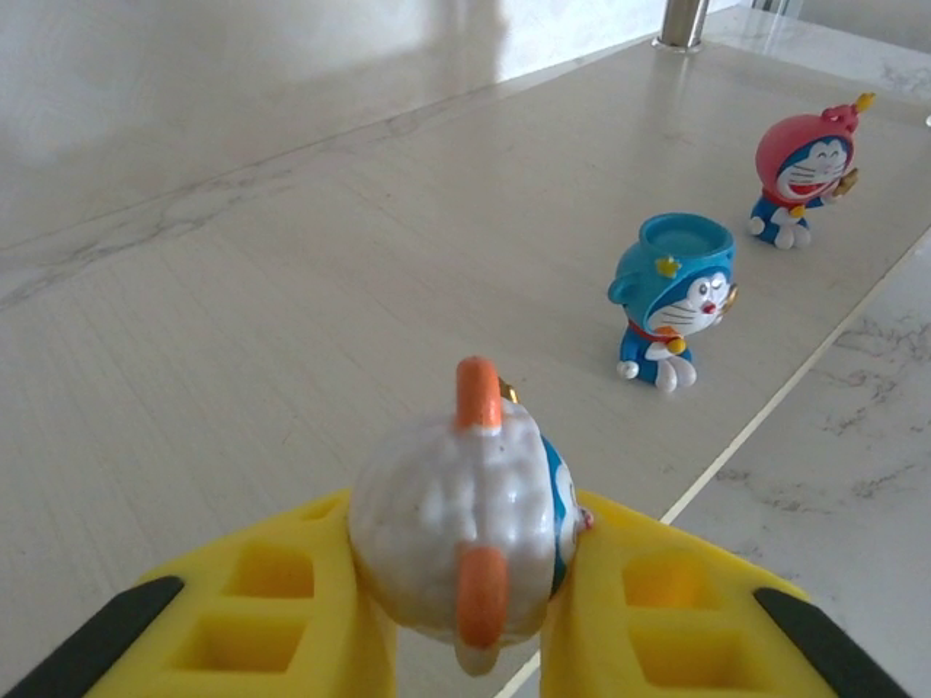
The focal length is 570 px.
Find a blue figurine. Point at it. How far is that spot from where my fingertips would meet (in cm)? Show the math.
Where the fingertips would meet: at (469, 524), depth ≈ 9.5 cm
Blue figurine: at (674, 287), depth ≈ 13.9 cm
Forward = object depth - fingertip depth = 13.9 - 9.5 = 4.4 cm
Right of the fingertips ≈ 5.0 cm
Down from the fingertips ≈ -4.4 cm
Distance = sqrt(forward^2 + right^2 + down^2) = sqrt(4.4^2 + 5.0^2 + (-4.4)^2) = 8.0 cm
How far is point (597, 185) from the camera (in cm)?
24.2
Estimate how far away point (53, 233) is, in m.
0.34
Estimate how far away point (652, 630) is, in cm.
5.5
